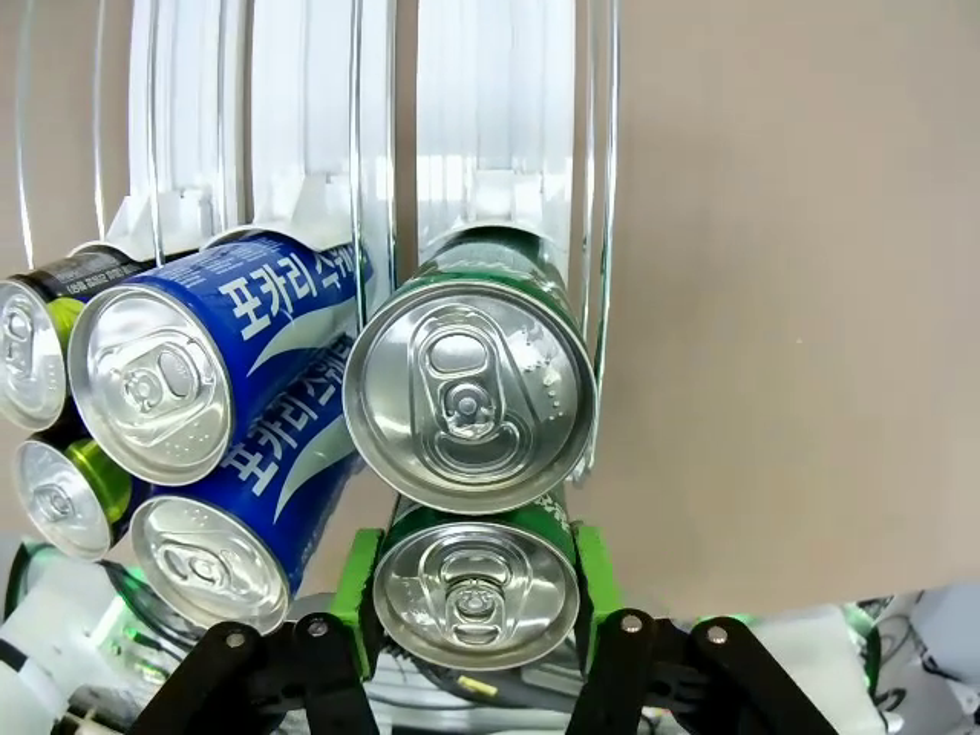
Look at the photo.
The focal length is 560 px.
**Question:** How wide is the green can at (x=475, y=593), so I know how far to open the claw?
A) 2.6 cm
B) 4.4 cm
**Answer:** B

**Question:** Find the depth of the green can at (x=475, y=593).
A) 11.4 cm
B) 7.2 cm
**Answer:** A

